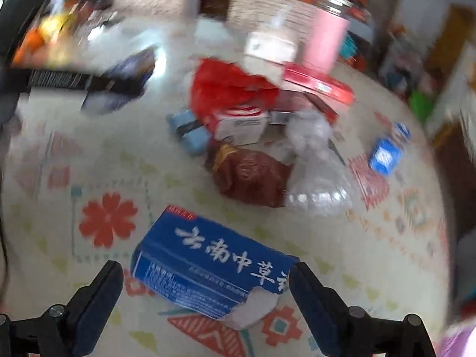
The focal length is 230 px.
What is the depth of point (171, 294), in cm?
13.6
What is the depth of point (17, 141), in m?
0.23
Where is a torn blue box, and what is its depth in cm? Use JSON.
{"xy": [213, 271], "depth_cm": 13.0}
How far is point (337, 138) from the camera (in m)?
0.26
